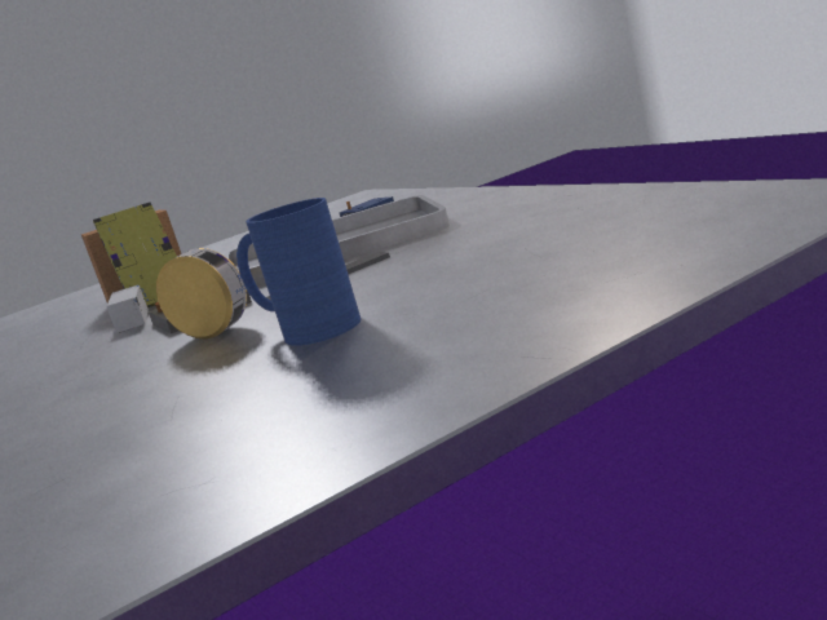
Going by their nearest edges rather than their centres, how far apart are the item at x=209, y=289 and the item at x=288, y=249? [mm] Approx. 30 mm.
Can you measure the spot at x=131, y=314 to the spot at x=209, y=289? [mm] Approx. 203 mm.
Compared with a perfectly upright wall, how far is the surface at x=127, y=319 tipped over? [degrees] Approx. 0 deg.
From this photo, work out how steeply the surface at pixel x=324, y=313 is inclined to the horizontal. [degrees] Approx. 90 deg.
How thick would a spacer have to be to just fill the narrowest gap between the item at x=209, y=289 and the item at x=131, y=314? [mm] Approx. 122 mm.
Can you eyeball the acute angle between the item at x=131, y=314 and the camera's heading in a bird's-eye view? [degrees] Approx. 11 deg.
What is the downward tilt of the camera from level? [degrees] Approx. 16 deg.
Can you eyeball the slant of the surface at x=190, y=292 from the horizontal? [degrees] Approx. 90 deg.
